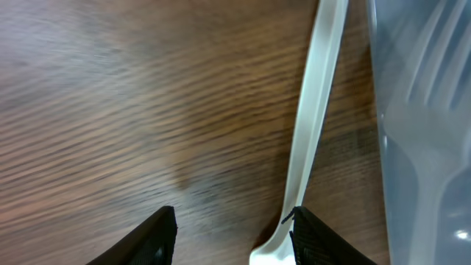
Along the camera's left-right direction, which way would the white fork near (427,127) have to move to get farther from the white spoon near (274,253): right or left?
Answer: Right
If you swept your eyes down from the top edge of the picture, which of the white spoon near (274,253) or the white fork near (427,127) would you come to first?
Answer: The white fork
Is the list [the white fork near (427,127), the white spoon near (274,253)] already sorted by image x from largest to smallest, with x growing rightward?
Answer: Yes
